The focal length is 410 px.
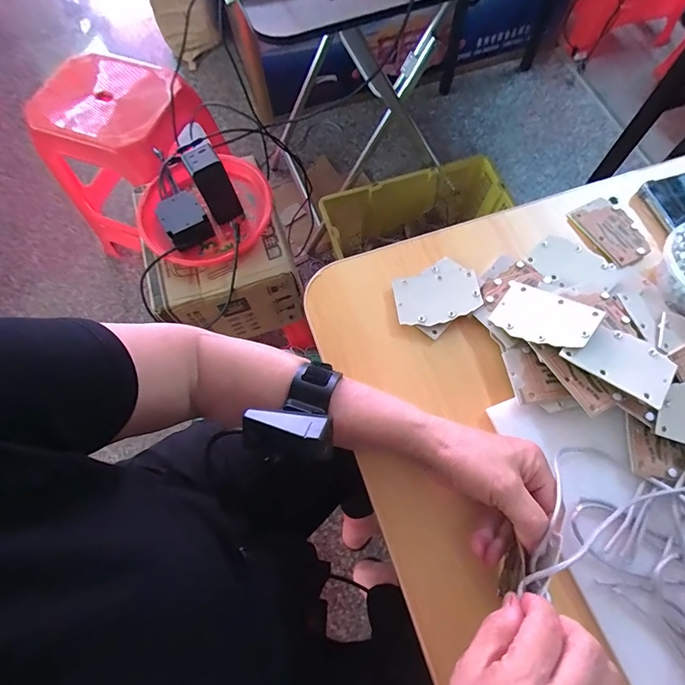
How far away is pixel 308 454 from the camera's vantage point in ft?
1.62

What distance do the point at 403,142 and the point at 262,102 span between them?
1.696ft

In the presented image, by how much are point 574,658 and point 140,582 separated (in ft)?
0.78

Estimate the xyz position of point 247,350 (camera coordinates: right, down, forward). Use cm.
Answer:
(-8.2, 0.7, 35.1)

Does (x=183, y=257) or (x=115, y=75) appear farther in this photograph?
(x=115, y=75)

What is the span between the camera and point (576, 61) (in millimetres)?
1500

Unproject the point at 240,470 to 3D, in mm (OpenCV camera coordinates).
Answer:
(-121, 152, 486)

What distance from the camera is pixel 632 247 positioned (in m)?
0.44

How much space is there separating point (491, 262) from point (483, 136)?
1.24 metres

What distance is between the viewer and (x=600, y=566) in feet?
1.06

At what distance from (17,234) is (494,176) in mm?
1548

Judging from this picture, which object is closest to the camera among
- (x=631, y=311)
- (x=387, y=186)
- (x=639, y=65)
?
(x=631, y=311)

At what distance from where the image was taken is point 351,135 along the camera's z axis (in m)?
1.41

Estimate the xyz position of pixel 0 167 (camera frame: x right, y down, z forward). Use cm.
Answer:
(-126.4, -64.9, 151.1)

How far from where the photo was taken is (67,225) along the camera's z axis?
141.2 cm

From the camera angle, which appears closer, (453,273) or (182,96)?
(453,273)

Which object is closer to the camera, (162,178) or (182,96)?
(162,178)

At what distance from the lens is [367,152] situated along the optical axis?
1.00 metres

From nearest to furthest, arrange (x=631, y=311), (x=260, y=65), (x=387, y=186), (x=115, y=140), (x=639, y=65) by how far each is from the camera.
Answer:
(x=631, y=311), (x=115, y=140), (x=387, y=186), (x=260, y=65), (x=639, y=65)

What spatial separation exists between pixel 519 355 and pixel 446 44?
4.424 ft

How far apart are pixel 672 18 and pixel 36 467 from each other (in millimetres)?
2248

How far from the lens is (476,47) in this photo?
4.850ft

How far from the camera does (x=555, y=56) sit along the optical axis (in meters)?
1.54
